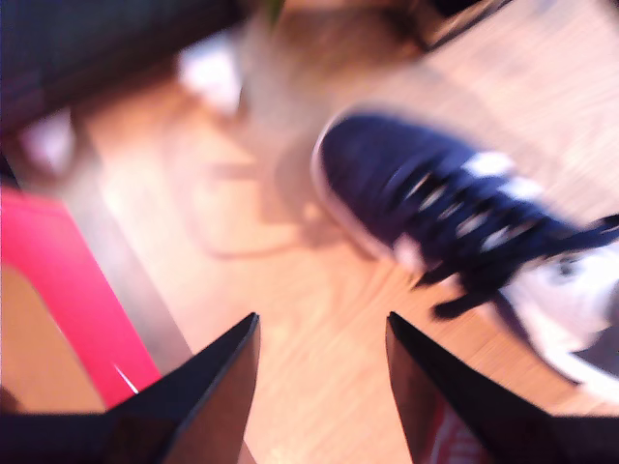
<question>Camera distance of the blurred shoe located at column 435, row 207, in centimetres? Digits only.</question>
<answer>26</answer>
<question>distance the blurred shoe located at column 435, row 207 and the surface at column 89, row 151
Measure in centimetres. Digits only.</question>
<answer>25</answer>
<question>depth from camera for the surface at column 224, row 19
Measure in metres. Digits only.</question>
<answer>0.21</answer>
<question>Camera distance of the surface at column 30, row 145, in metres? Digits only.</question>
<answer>0.31</answer>
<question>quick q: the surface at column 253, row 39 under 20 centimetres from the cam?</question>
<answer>no</answer>
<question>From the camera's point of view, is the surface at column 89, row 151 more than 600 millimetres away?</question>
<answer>no</answer>
